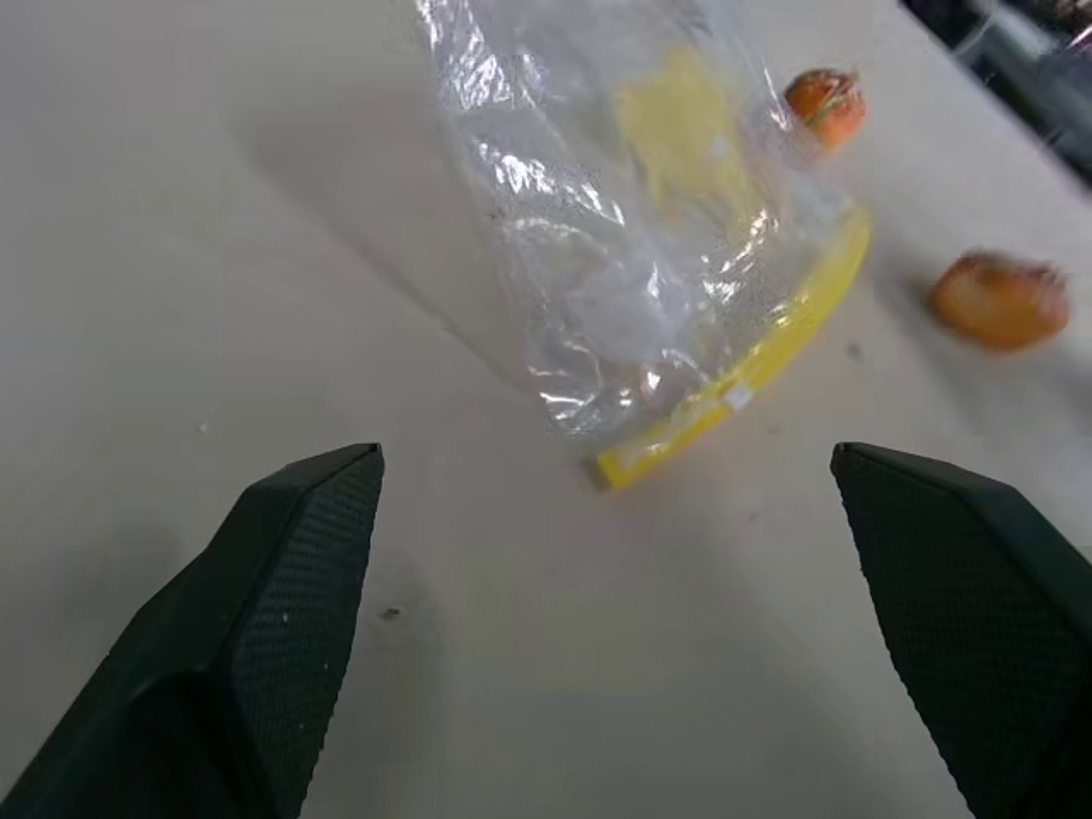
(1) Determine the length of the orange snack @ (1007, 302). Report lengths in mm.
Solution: Around 64 mm long.
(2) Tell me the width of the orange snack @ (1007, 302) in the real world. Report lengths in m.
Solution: Roughly 0.043 m.
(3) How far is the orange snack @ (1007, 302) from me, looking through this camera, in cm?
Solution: Estimated at 32.2 cm.
